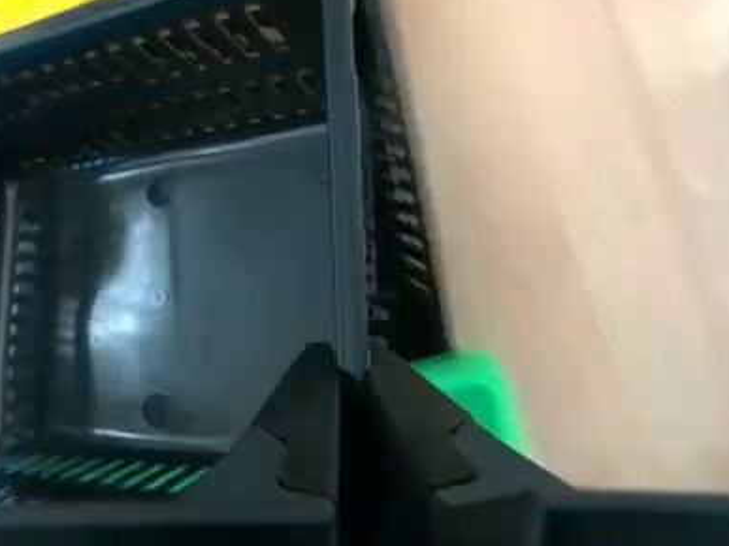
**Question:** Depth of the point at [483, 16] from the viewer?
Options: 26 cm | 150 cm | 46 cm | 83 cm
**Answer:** 26 cm

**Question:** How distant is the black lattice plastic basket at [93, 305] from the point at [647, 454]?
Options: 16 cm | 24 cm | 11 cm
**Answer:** 24 cm

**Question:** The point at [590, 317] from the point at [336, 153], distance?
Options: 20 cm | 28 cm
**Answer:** 20 cm

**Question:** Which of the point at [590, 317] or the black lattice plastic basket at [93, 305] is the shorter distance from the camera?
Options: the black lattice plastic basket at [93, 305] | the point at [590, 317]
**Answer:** the black lattice plastic basket at [93, 305]

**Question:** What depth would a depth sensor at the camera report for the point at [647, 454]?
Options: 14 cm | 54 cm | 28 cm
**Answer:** 28 cm

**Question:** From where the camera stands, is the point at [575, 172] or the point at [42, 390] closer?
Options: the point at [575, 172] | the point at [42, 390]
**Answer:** the point at [42, 390]

